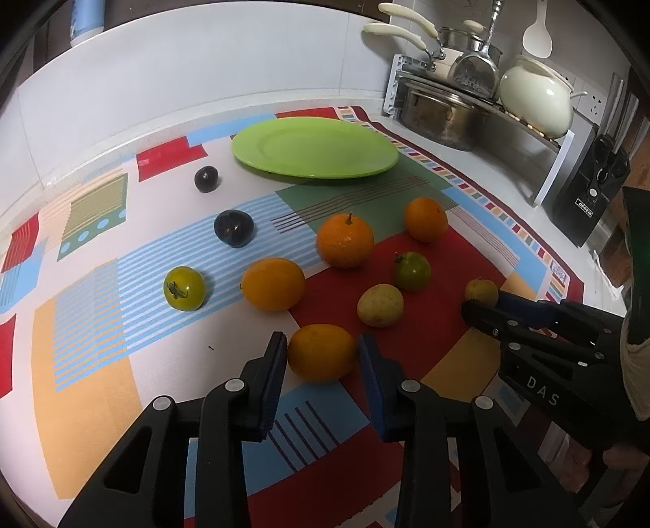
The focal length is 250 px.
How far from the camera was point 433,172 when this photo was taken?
1.032ft

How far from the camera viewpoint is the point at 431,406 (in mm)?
64

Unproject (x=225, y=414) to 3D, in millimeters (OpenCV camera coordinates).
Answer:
(-28, 41, 61)

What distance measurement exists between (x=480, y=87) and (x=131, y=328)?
60.3 cm

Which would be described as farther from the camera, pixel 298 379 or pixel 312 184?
pixel 312 184

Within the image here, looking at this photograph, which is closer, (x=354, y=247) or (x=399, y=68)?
(x=354, y=247)

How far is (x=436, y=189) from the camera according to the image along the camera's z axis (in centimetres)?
28.1

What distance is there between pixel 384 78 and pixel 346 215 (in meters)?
0.512

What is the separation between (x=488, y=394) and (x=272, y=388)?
141 mm

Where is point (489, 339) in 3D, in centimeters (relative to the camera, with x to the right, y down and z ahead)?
(12.5, 4.8, 15.2)

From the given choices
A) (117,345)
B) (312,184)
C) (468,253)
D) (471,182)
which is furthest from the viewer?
(471,182)

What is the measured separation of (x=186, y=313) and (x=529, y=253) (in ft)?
1.171

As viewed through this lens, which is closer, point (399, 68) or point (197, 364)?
point (197, 364)

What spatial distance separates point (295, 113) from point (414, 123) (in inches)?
9.75

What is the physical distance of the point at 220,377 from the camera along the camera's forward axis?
0.124 metres

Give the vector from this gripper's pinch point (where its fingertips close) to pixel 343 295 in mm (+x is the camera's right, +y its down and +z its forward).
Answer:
(15, -21, 37)

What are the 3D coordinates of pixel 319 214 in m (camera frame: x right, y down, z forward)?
(-0.002, -0.055, 0.221)

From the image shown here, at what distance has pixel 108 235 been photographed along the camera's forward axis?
18.5cm

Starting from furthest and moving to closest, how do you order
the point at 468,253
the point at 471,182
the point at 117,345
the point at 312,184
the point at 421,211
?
1. the point at 471,182
2. the point at 312,184
3. the point at 468,253
4. the point at 421,211
5. the point at 117,345

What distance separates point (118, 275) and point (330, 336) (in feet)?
0.593

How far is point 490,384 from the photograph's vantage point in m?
0.130

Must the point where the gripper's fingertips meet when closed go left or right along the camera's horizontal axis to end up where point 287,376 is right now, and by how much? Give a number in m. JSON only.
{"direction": "left", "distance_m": 0.019}

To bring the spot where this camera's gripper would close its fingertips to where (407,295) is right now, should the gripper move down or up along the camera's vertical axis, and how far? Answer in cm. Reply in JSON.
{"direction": "up", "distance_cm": 2.0}

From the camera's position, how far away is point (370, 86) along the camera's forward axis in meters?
0.439

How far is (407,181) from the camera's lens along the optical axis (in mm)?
281

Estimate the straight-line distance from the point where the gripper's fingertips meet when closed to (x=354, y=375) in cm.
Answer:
2.9

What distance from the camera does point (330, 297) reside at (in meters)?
0.165
